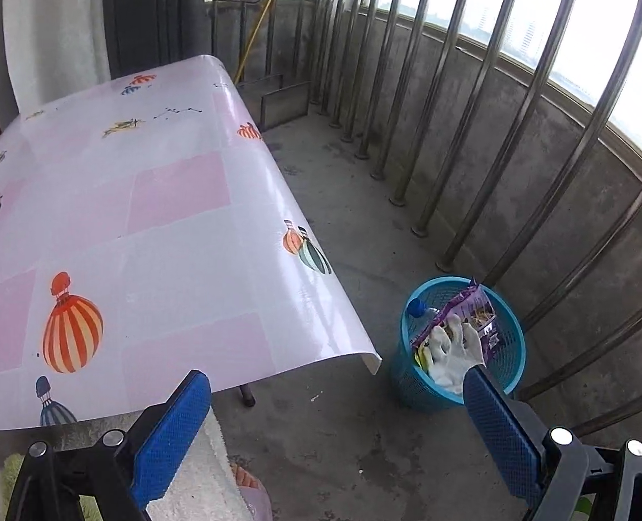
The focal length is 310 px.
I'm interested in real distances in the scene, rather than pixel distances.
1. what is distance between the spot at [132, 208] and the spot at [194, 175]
6.8 centimetres
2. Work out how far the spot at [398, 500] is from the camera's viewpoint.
47.4 centimetres
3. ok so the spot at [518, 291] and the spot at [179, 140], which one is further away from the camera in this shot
the spot at [518, 291]
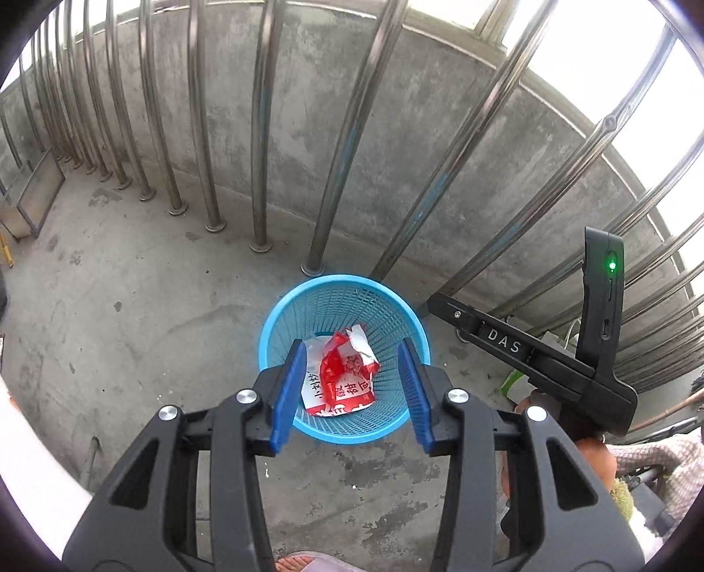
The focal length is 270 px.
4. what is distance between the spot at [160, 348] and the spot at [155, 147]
46.4 centimetres
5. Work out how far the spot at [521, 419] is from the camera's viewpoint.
6.7 centimetres
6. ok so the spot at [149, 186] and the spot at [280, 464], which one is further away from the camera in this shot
the spot at [149, 186]
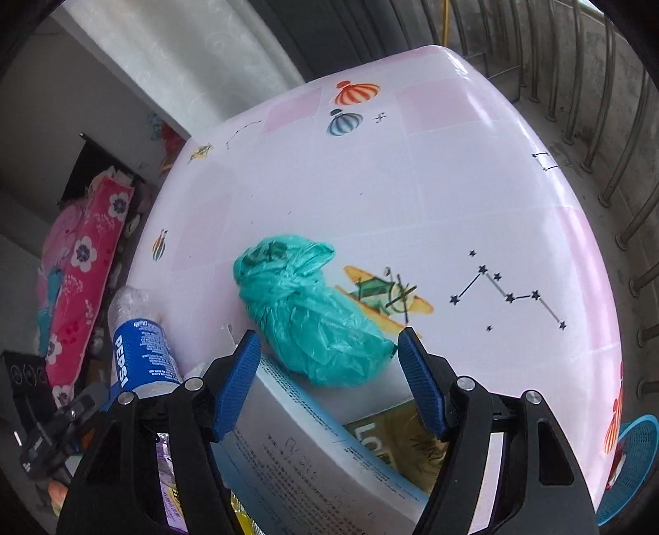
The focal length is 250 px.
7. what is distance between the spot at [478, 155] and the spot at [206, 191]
32.7 centimetres
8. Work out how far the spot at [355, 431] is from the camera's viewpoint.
12.2 centimetres
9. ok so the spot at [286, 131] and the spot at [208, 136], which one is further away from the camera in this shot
the spot at [208, 136]
